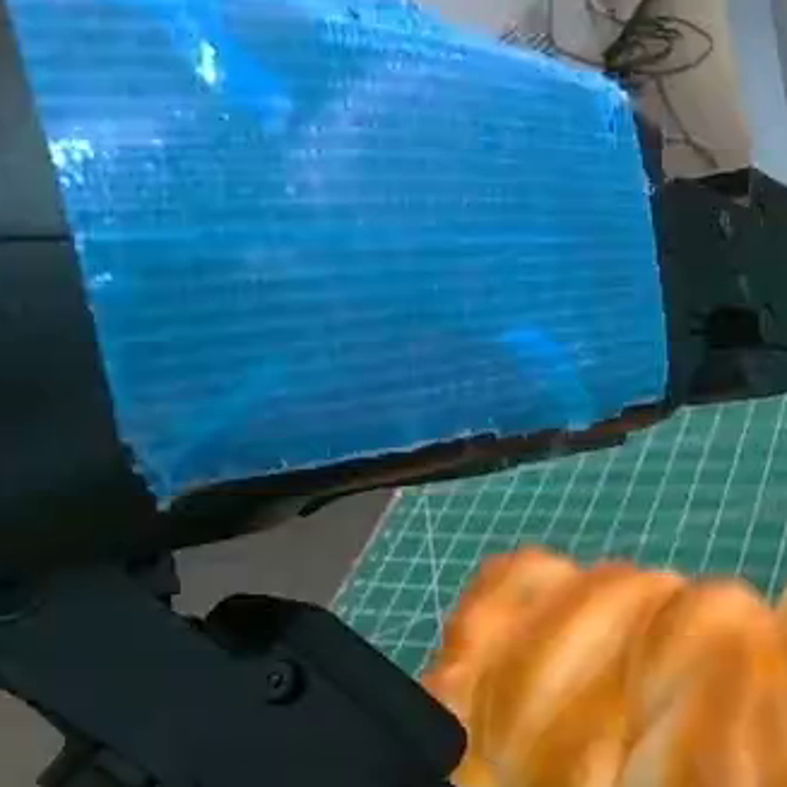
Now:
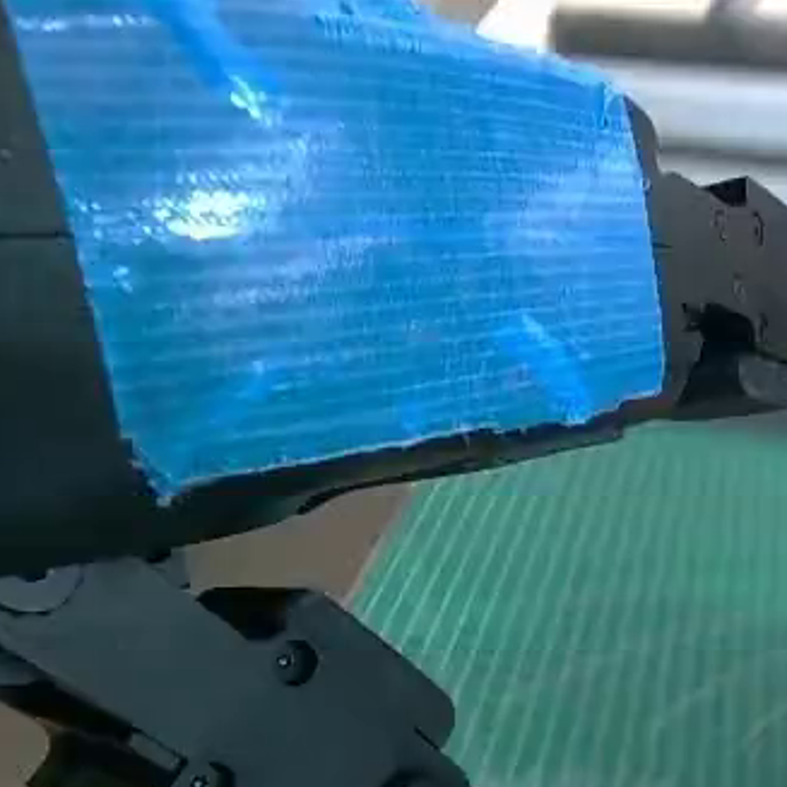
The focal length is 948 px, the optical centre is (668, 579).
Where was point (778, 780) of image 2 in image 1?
out of view
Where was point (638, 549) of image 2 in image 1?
out of view
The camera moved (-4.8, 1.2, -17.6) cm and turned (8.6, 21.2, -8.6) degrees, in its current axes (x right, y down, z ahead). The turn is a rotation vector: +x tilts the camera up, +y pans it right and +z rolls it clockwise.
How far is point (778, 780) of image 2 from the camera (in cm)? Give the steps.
In image 1: out of view, so can't triangulate
Depth ≈ 34.6 cm
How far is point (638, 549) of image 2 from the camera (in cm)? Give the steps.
In image 1: out of view, so can't triangulate
Depth ≈ 44.2 cm
